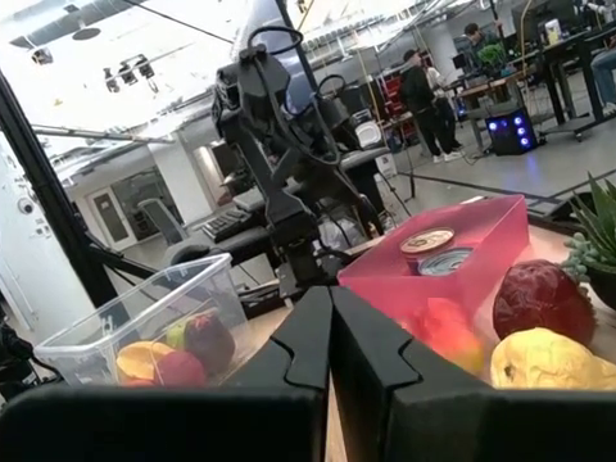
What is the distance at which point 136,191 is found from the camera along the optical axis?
14.707ft

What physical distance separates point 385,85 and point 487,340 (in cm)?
489.8

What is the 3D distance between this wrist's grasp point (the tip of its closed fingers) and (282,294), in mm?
649

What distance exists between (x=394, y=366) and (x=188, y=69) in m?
4.963

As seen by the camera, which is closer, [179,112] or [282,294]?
[282,294]

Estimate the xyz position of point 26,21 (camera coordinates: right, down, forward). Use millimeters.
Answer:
(-2195, -1635, 3139)

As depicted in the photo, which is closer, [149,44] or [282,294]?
[282,294]

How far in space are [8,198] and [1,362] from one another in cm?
332.8

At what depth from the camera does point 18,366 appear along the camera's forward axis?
73.5 centimetres

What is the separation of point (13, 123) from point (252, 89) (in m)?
0.445

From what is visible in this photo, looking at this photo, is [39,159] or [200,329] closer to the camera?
[200,329]

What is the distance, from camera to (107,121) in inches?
172.61

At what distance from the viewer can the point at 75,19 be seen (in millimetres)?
3235

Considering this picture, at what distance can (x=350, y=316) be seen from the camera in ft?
0.284

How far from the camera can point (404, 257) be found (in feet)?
2.182

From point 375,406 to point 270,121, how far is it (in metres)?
0.515

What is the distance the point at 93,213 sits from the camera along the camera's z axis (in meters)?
4.396

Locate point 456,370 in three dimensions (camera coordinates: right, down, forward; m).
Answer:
(0.023, 0.022, 0.066)

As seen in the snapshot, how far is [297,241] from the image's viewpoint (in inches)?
29.90

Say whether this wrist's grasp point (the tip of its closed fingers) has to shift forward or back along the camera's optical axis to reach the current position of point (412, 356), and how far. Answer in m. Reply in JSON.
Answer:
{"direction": "back", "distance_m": 0.040}

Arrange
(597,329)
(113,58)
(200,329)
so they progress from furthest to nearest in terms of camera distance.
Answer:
(113,58), (200,329), (597,329)

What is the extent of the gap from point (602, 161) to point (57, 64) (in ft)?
15.976

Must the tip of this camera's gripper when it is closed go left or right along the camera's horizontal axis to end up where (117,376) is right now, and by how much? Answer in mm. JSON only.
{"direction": "left", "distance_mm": 220}

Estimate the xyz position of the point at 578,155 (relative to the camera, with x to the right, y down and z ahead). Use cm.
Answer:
(230.8, -64.3, 366.5)

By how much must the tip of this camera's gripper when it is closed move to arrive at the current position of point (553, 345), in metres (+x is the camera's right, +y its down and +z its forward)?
(0.170, 0.063, 0.196)

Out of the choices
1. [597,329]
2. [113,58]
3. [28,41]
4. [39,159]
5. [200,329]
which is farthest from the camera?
[113,58]

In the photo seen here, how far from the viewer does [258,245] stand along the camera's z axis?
3.844 feet
